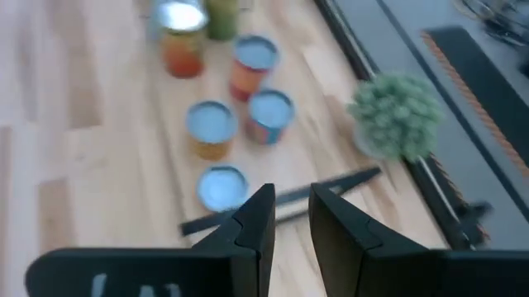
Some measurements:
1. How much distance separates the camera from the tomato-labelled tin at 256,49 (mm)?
378 millimeters.
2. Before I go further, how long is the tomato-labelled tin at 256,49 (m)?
0.088 meters.
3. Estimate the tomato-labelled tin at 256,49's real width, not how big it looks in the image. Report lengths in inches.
2.1 inches.
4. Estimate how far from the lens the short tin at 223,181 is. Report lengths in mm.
348 millimeters.
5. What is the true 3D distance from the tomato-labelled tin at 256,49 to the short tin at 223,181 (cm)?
19.4 centimeters.
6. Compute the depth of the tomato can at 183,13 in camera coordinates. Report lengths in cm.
35.5 centimeters.
